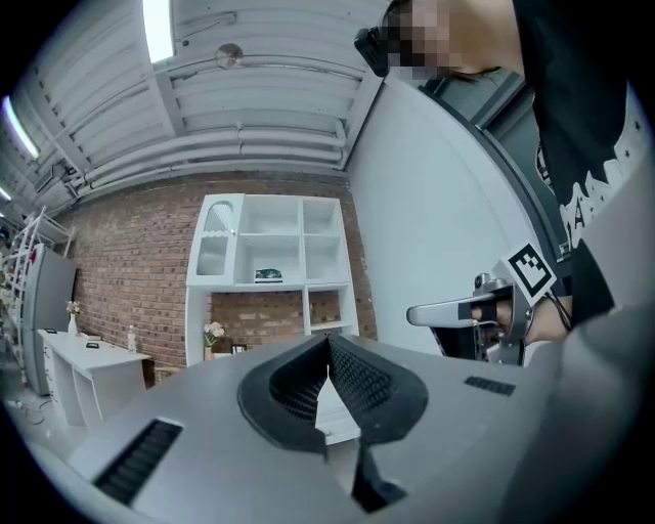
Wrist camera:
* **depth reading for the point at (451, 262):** 63 cm
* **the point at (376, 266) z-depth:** 125 cm
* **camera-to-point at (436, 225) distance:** 71 cm
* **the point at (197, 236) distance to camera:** 79 cm
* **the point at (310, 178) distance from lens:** 157 cm
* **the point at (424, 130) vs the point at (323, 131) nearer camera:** the point at (424, 130)
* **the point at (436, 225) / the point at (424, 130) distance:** 60 cm
